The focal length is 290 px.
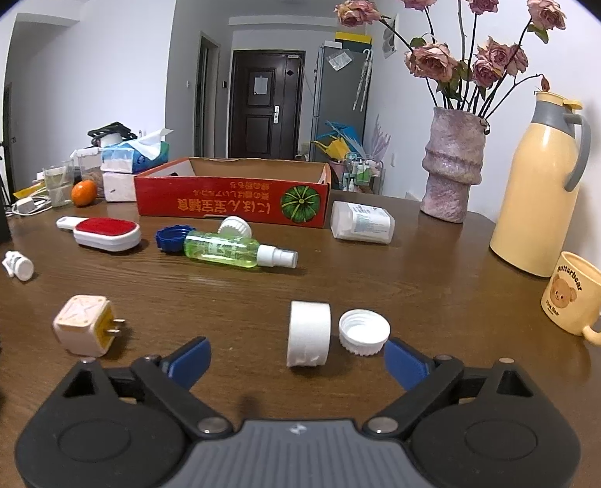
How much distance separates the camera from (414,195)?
145.3cm

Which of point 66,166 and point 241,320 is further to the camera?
point 66,166

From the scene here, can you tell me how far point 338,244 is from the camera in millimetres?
394

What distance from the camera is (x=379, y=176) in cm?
201.2

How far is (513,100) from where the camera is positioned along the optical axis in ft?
2.00

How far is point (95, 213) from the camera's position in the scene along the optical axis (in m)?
0.47

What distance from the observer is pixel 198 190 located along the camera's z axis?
0.43m

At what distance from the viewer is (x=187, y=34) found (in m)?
2.40

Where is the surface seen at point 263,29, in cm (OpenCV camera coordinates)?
(-58.1, -351.4, 373.9)

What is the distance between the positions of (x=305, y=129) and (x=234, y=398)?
4.76 m

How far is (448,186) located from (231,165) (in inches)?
18.62

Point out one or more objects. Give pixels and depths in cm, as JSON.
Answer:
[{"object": "green spray bottle", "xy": [236, 253], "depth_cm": 30.3}, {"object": "blue cap", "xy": [171, 239], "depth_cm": 32.4}, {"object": "upturned white screw cap", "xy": [363, 336], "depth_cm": 20.6}]

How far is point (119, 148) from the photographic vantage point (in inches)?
19.15

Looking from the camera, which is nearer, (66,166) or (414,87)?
(66,166)

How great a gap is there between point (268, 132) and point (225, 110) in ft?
2.64

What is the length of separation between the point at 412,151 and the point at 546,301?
1.39 m

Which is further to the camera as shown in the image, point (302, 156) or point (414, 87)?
point (302, 156)

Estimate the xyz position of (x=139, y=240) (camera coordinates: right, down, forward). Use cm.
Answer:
(-21.1, -0.8, 34.0)
